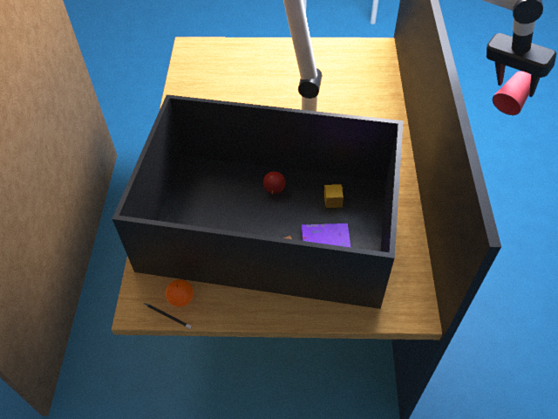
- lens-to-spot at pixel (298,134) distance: 1.5 meters
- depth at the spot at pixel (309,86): 1.5 meters
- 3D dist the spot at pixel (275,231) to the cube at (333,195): 0.2 meters
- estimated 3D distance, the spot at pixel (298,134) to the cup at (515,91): 0.5 meters
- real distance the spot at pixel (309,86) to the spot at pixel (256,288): 0.5 meters
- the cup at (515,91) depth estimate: 1.4 meters
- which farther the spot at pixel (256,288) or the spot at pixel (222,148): the spot at pixel (222,148)
